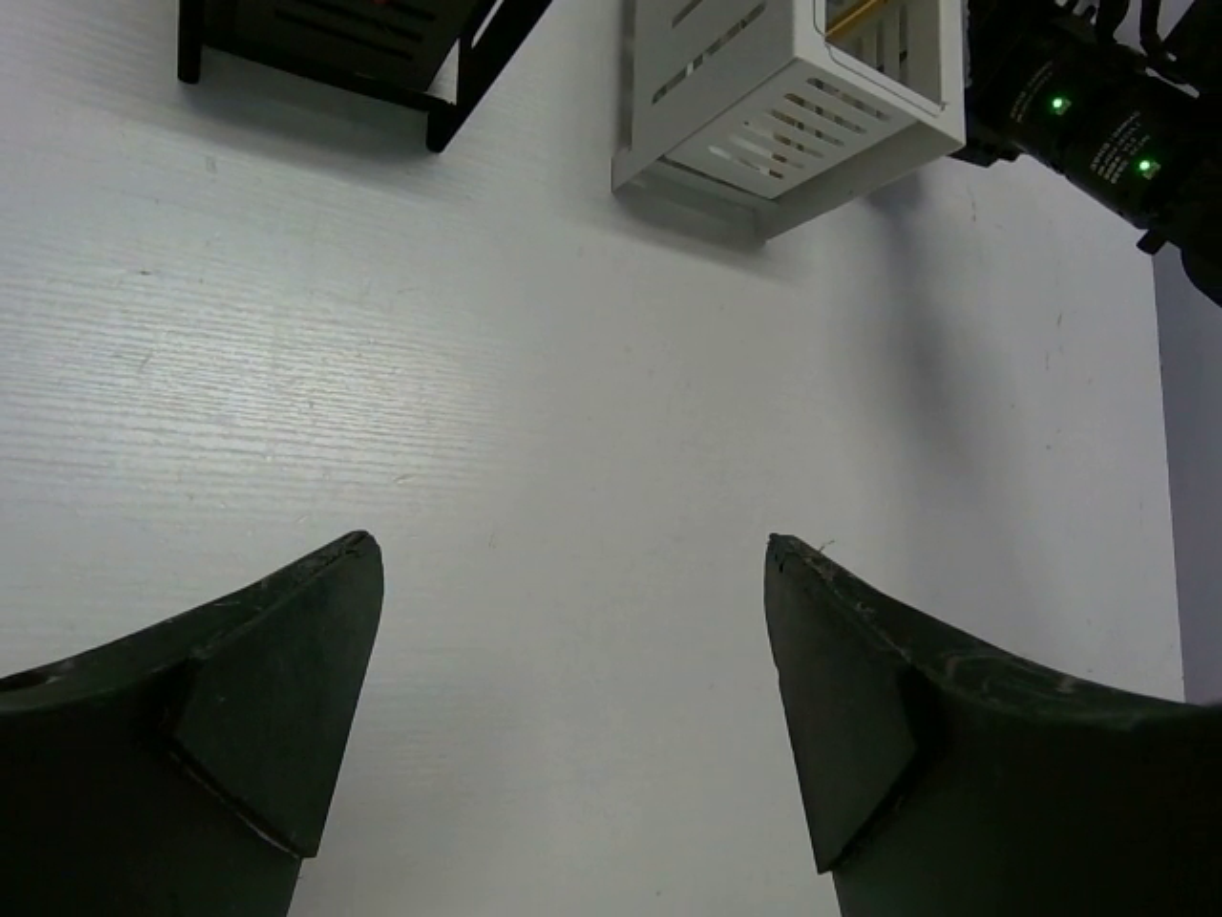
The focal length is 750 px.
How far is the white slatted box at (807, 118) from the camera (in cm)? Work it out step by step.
Actual size ~ 15.4 cm
Edges: (631, 118), (963, 118)
Apparent size = 963 - 631 = 332 px
Distance from the camera = focal length * actual size / apparent size = 750 * 15.4 / 332 = 34.8 cm
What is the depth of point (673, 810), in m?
0.372
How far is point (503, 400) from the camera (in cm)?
34.7
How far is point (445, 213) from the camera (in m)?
0.342
